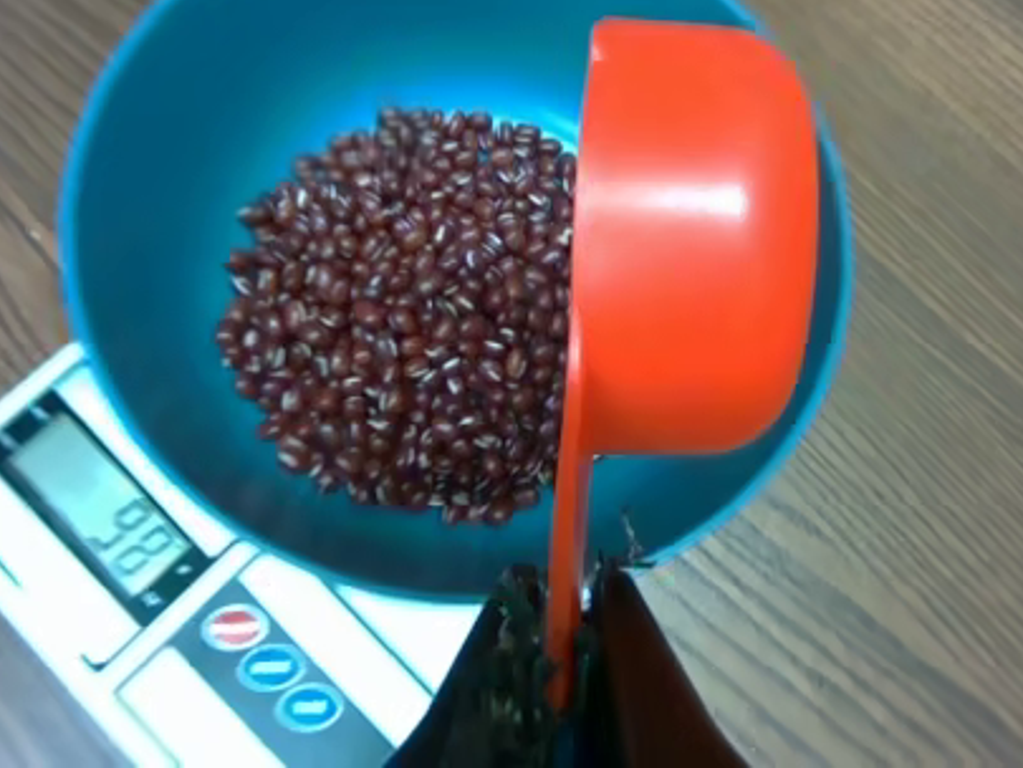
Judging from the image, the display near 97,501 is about 0.051 metres long.
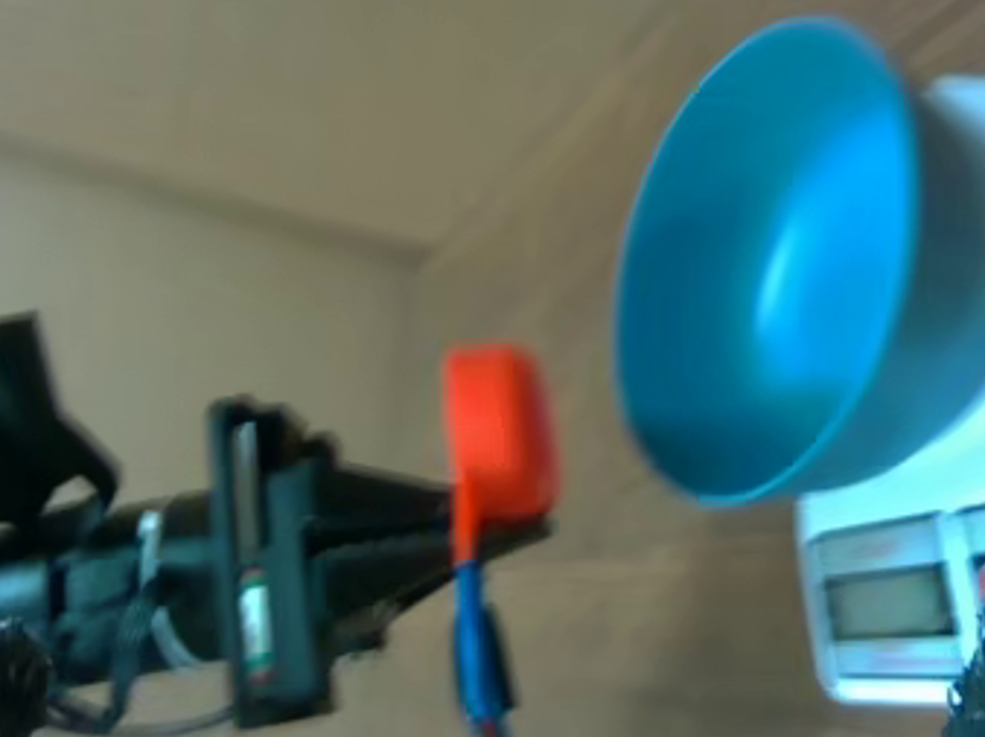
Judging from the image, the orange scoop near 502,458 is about 0.055 metres long.
